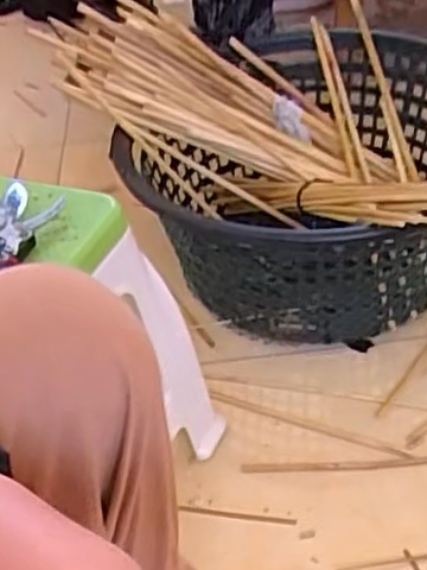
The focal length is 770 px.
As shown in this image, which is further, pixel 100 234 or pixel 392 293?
pixel 392 293

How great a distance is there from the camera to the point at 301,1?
2.119 meters

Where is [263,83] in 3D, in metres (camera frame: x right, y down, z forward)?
(0.081, -0.308, 1.258)

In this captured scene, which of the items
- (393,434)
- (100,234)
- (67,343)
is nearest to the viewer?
(67,343)

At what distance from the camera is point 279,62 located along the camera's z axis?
1.316 m

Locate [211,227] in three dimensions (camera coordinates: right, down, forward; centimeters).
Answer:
(-0.1, -6.2, 87.4)

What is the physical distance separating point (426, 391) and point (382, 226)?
240 mm

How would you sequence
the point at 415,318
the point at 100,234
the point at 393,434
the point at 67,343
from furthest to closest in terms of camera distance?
the point at 415,318
the point at 393,434
the point at 100,234
the point at 67,343

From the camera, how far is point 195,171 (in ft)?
3.990

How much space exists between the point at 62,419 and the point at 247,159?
81.2 cm

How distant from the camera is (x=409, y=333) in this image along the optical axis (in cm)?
101.3

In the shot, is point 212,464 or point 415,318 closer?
point 212,464

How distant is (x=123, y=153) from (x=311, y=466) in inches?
18.72

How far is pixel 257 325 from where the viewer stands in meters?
1.051

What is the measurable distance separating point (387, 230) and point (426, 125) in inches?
17.05

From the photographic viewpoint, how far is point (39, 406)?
0.346 m

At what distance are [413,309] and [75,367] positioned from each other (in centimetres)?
74.6

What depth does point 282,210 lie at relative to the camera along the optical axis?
3.648ft

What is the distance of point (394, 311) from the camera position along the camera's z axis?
0.996 meters

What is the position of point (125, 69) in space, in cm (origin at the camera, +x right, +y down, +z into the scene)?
(-12.0, -29.3, 113.8)

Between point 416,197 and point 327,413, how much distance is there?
11.54 inches

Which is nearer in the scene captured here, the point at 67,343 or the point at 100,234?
the point at 67,343

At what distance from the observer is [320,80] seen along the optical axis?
1.314 m
